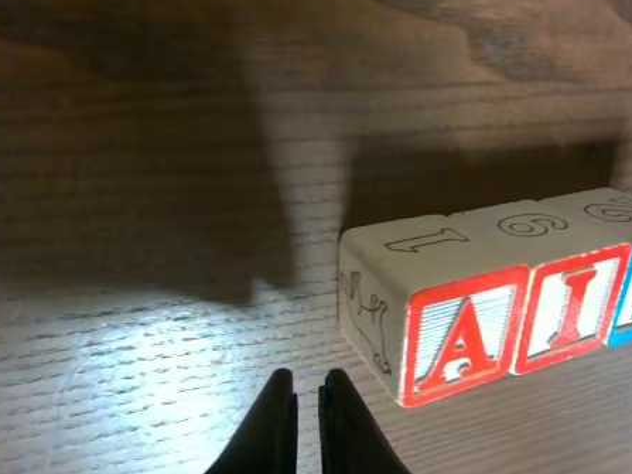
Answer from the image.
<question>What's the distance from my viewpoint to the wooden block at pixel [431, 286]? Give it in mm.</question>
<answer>85 millimeters.</answer>
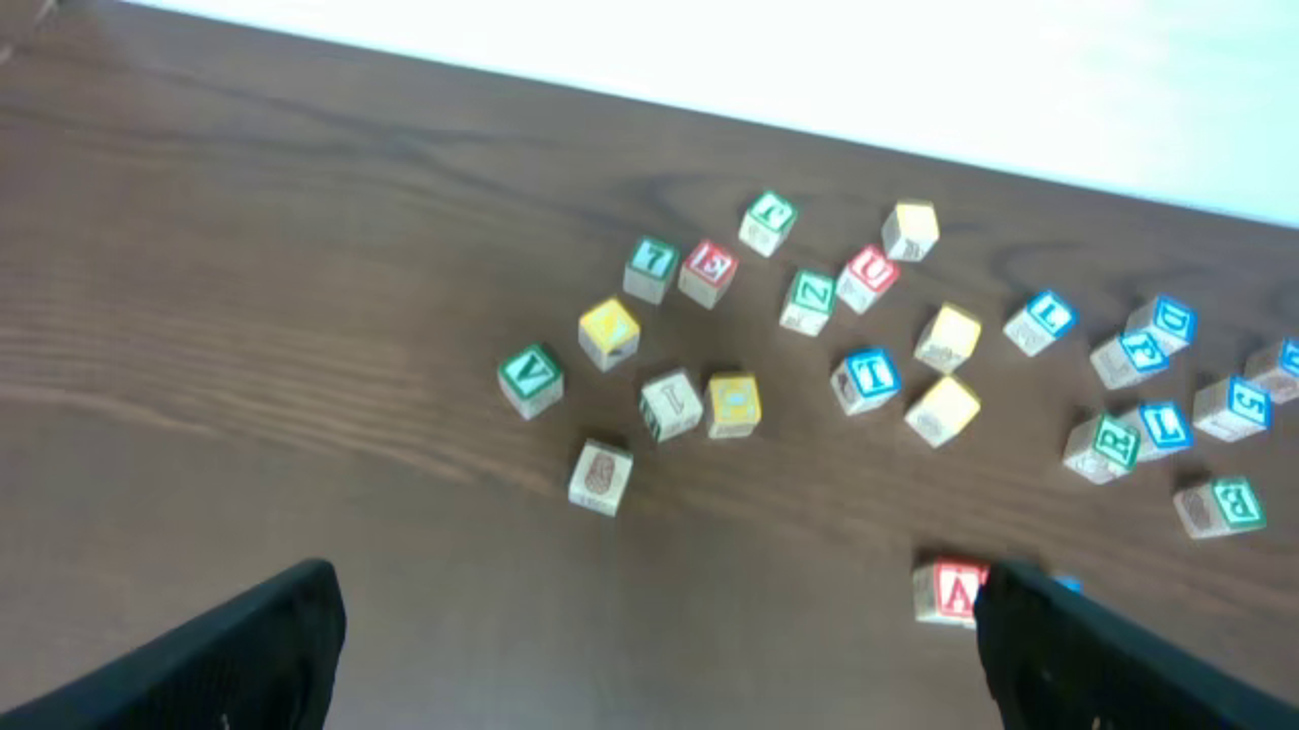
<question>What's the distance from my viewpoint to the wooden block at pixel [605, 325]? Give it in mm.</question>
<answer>431 millimeters.</answer>
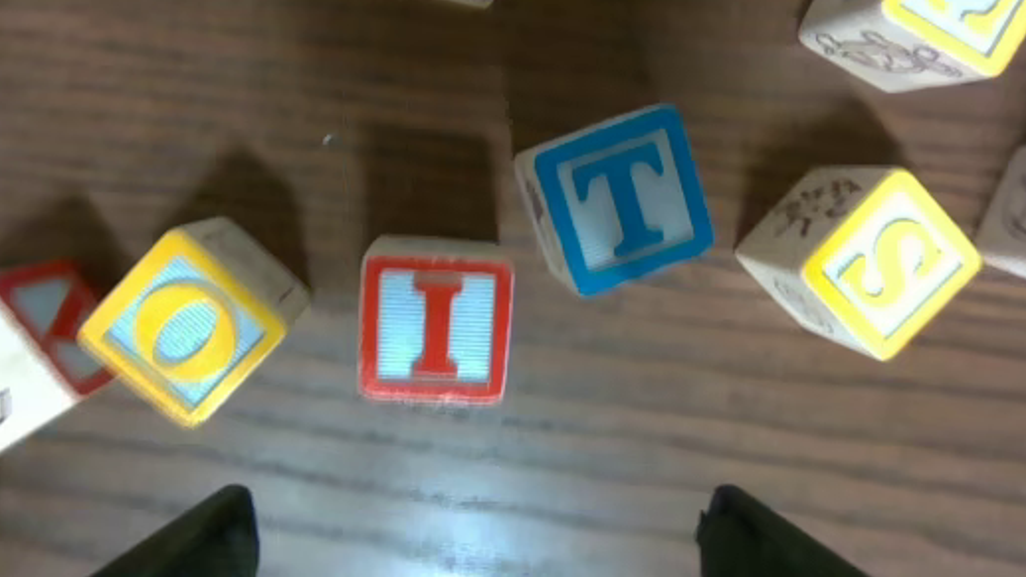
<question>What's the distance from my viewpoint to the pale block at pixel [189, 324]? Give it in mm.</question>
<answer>124 millimeters.</answer>
